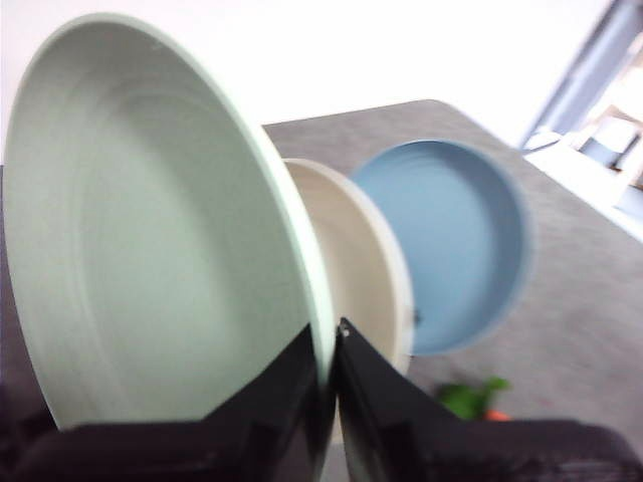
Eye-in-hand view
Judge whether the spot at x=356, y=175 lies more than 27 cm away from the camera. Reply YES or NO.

YES

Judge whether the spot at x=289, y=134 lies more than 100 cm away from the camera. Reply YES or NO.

NO

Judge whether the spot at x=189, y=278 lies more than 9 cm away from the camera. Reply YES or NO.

YES

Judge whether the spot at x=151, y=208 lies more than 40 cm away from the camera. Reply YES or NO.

NO

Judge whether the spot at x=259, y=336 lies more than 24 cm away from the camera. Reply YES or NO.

NO

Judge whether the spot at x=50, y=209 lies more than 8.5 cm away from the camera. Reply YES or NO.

YES

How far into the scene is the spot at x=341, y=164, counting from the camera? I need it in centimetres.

About 68.7 cm

